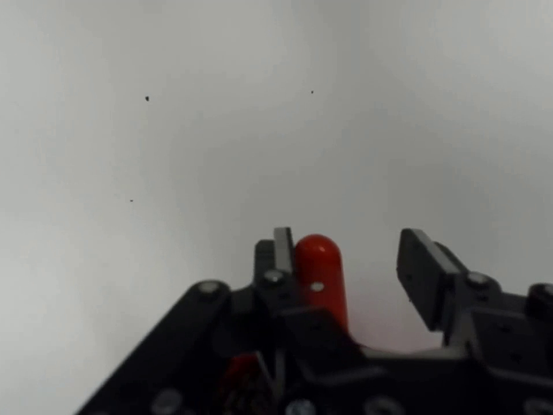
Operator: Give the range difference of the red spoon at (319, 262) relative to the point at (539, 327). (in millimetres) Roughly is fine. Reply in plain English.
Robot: In this image, the red spoon at (319, 262) is behind the point at (539, 327) by roughly 44 mm.
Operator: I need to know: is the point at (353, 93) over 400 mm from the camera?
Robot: No
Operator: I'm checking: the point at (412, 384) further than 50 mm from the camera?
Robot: Yes
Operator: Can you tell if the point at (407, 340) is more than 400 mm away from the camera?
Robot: No
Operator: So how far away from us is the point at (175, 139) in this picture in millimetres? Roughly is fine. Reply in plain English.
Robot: The camera is separated from the point at (175, 139) by 246 mm.
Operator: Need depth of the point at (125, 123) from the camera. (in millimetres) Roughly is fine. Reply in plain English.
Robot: The range from the camera to the point at (125, 123) is 250 mm.
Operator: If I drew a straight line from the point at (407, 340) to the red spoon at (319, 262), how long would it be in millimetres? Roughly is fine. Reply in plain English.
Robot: The point at (407, 340) and the red spoon at (319, 262) are 98 mm apart.
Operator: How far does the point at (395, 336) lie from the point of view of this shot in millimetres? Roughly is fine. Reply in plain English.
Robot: The camera is separated from the point at (395, 336) by 227 mm.
